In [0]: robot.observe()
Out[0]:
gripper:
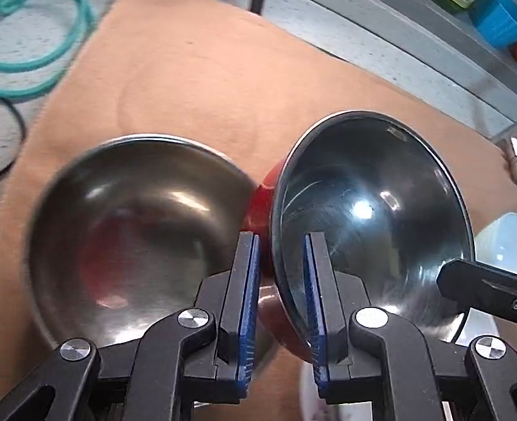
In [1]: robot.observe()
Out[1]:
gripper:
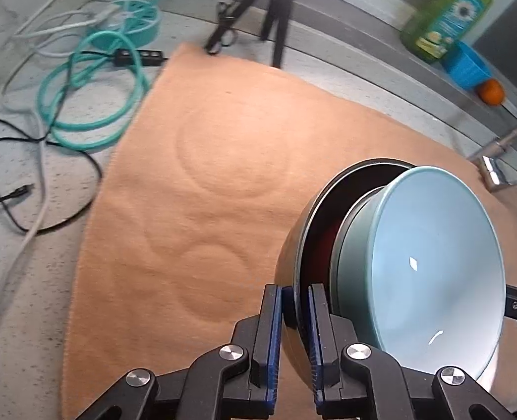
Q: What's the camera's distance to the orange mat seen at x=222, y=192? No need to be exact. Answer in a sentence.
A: It's about 11 in away.
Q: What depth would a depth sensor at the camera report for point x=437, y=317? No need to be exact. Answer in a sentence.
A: I'd estimate 5 in.
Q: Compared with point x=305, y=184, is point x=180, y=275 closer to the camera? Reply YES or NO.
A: YES.
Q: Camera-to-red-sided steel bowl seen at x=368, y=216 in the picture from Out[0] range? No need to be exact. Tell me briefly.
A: 7 in or so.
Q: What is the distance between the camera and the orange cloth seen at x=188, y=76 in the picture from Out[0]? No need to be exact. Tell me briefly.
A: Roughly 12 in.
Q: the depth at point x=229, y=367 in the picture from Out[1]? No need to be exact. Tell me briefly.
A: About 3 in from the camera.
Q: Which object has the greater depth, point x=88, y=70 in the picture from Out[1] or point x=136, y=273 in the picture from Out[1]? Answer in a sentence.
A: The more distant is point x=88, y=70 in the picture from Out[1].
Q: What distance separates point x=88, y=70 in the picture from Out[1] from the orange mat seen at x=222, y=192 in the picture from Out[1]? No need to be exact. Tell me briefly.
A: Straight line: 10 in.
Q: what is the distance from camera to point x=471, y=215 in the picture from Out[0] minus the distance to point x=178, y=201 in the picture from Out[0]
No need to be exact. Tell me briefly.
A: Approximately 7 in.
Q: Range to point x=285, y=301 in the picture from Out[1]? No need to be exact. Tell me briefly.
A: 5 in from the camera.
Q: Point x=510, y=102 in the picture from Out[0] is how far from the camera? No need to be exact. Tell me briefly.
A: Close to 23 in.
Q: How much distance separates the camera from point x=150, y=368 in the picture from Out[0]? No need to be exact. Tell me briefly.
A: About 3 in from the camera.
